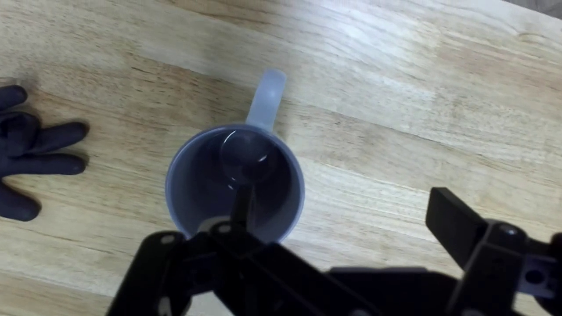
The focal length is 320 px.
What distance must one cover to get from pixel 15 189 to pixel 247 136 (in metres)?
0.24

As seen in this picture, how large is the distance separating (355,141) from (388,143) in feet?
0.11

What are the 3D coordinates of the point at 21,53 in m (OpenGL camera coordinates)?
(-0.238, 0.097, -0.295)

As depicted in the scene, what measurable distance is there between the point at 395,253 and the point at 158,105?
28.6cm

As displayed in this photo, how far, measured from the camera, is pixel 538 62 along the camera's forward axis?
1.007 feet

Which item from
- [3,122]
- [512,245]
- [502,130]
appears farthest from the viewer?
[502,130]

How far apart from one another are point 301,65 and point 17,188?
30.6cm

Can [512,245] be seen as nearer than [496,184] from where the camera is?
Yes

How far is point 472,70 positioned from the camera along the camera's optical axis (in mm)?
307

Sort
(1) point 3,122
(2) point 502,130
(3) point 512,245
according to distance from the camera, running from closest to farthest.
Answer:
(3) point 512,245 < (1) point 3,122 < (2) point 502,130

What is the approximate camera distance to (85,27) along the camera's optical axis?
0.956 feet

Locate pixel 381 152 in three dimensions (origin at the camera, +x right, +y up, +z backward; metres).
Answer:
(0.099, 0.007, -0.322)

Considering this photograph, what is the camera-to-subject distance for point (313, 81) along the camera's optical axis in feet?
1.00

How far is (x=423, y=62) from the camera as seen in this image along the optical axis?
0.30 m

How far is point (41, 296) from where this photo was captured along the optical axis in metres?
0.35

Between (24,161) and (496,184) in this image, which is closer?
(24,161)

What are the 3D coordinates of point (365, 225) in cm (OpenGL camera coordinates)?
(8.7, -6.9, -33.8)

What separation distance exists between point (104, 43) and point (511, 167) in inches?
16.27

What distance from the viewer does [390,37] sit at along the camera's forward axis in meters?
0.30

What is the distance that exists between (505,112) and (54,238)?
1.548 feet

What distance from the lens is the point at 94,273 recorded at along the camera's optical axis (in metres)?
0.34

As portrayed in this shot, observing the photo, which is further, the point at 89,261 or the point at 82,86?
the point at 89,261

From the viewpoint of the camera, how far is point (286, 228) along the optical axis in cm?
20.7
